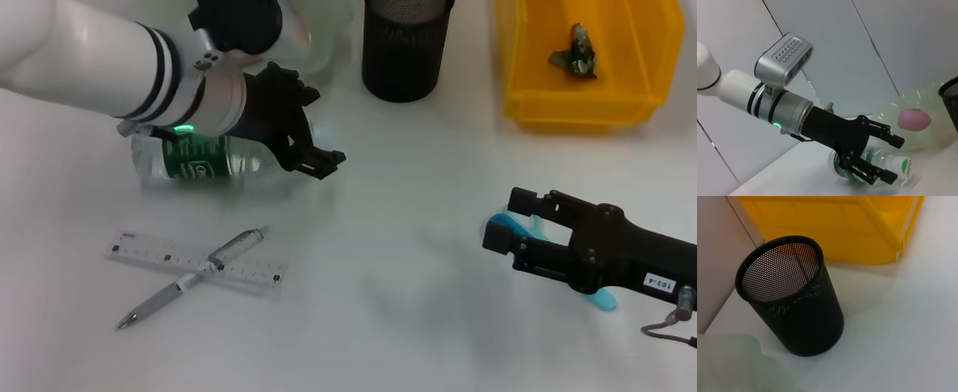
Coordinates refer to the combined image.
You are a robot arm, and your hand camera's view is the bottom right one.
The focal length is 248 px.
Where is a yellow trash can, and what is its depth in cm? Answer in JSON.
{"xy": [831, 233], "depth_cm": 30.3}
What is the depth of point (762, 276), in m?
0.26
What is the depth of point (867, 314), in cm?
28.8
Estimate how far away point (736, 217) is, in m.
0.37
